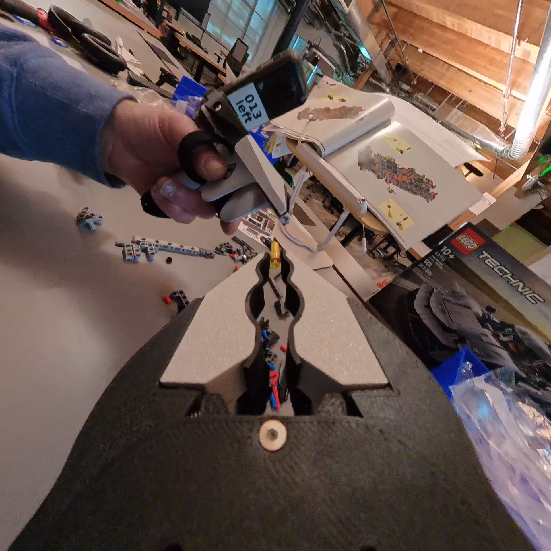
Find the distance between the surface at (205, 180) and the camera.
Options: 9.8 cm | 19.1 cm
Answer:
19.1 cm
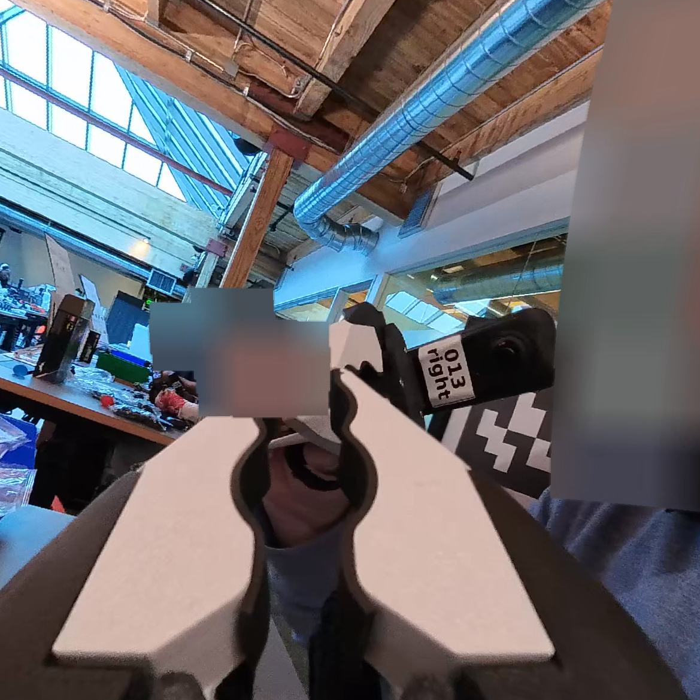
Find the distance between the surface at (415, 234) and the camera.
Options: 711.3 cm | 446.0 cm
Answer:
446.0 cm
